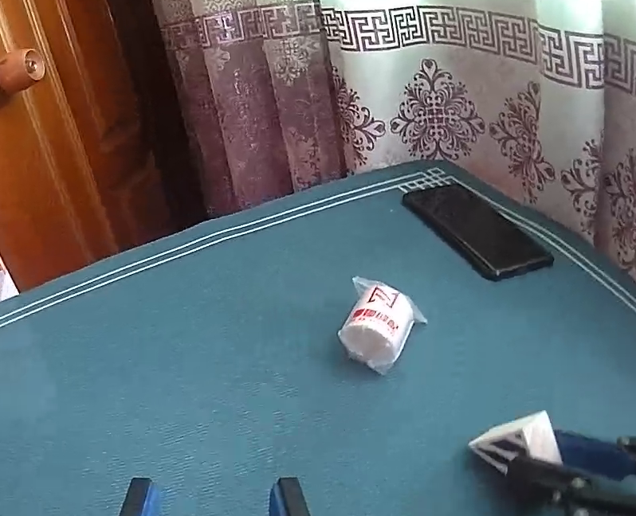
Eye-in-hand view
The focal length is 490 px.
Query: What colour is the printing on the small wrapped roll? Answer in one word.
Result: Red
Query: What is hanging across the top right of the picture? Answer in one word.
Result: Curtain
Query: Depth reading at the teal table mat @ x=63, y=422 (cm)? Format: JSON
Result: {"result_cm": 29.4}
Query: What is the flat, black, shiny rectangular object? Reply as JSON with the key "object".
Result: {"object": "smartphone"}
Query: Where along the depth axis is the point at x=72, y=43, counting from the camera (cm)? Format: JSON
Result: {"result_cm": 66.2}
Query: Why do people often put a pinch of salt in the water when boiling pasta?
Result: The salt seasons the pasta as it cooks.
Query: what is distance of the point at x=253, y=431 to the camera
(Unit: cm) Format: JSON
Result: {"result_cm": 28.2}
